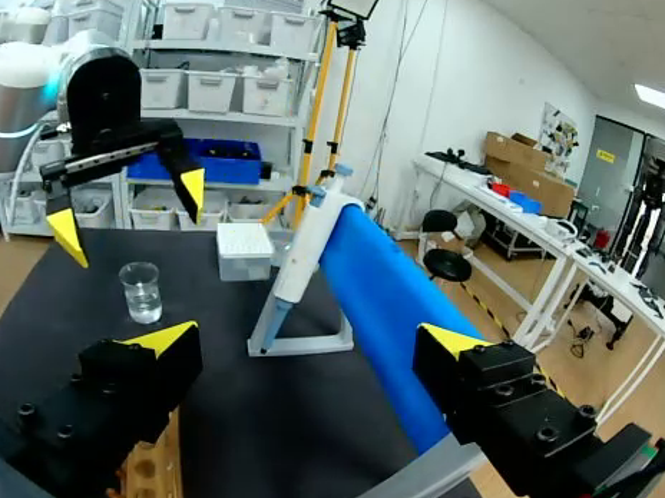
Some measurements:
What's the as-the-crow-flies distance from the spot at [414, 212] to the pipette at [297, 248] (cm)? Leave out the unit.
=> 282.2
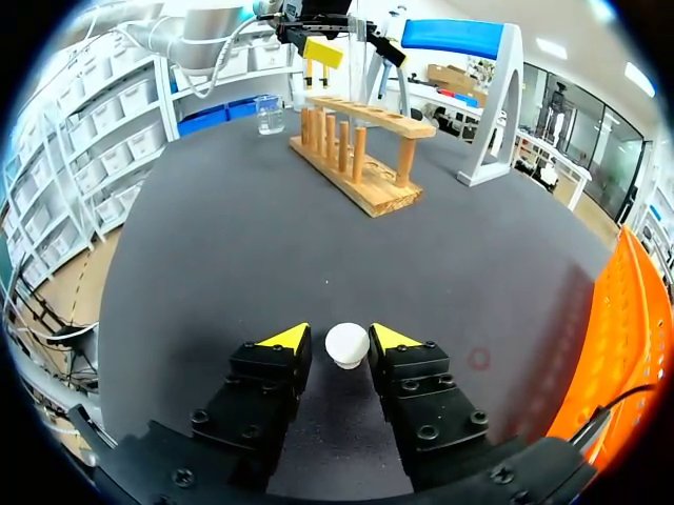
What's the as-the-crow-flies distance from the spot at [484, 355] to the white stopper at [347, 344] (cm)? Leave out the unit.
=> 9.6
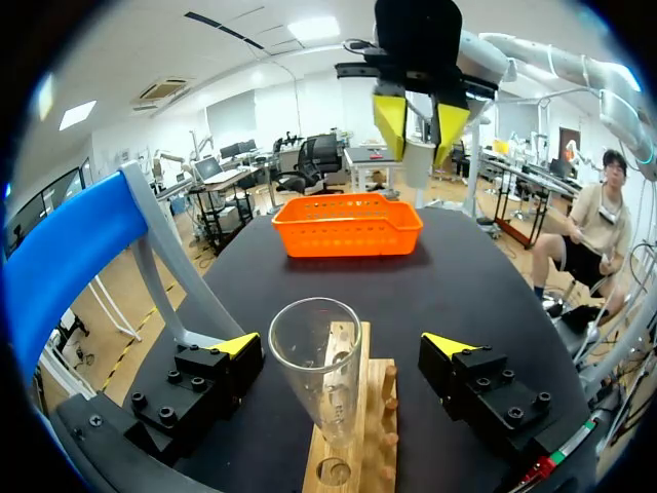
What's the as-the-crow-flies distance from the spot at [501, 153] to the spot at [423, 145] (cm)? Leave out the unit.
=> 500.8
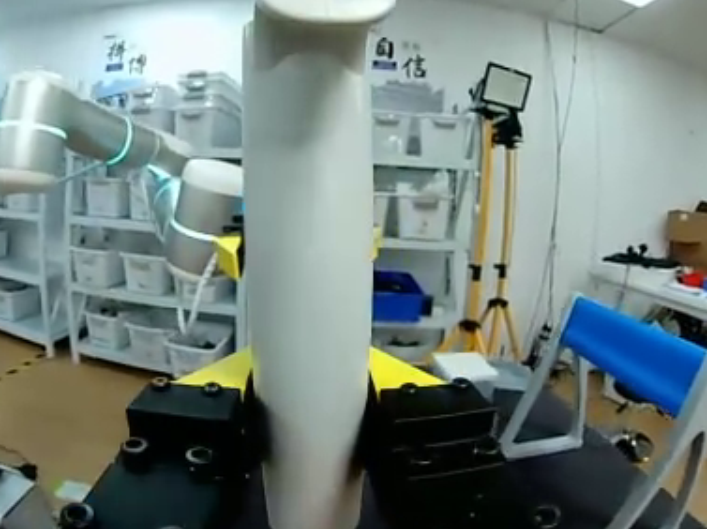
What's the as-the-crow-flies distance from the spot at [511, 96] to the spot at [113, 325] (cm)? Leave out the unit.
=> 257.6
